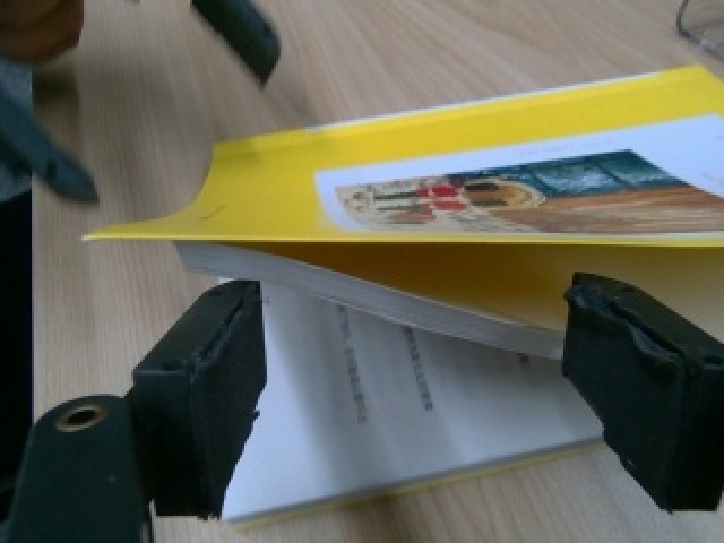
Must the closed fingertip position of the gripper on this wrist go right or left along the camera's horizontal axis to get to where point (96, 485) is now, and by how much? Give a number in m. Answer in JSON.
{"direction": "left", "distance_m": 0.039}

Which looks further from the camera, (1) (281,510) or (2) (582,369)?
(1) (281,510)

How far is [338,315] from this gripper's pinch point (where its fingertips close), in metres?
0.066

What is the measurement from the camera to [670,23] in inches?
10.29

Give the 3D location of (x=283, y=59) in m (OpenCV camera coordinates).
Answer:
(-0.042, -0.114, 0.265)

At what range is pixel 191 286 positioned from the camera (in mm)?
185

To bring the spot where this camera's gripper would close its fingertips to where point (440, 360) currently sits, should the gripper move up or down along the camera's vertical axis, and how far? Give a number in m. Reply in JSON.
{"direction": "down", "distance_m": 0.023}

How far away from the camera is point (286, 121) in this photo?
23.6 centimetres

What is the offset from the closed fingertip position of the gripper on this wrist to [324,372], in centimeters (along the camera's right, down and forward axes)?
(-2.4, 2.7, 5.1)

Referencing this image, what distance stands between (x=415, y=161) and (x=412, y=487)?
115 millimetres

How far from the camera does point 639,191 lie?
5.99 inches

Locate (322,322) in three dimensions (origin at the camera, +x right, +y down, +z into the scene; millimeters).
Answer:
(-14, 18, 173)

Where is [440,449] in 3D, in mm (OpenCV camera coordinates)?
(24, 54, 148)

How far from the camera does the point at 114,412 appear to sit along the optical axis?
0.205 ft

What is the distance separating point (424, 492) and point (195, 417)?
0.319 ft

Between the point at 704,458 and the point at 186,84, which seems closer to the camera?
the point at 704,458

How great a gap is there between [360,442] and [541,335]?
63 millimetres

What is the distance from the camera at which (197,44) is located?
27.5cm

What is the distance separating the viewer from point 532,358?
0.531 ft

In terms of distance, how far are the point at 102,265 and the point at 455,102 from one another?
0.171 m

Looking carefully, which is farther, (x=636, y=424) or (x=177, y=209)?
(x=177, y=209)

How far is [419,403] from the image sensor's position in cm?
15.6

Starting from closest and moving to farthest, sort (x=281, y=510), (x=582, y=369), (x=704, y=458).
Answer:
(x=704, y=458)
(x=582, y=369)
(x=281, y=510)

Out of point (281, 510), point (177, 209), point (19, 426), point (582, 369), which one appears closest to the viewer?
point (582, 369)

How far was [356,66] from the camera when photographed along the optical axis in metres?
0.256

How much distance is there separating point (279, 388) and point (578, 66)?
0.214 metres

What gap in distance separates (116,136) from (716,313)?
10.22 inches
